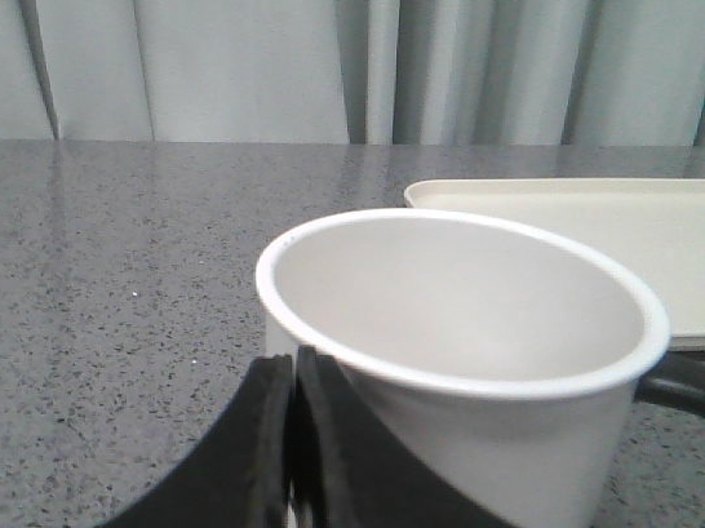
Gripper pointing at the white mug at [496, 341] with under 5 centimetres of offset from its axis?
[A] No
[B] Yes
A
Determine if the end effector, advanced 10 centimetres along its pointing direction, would still be short of the white mug.
[A] Yes
[B] No
B
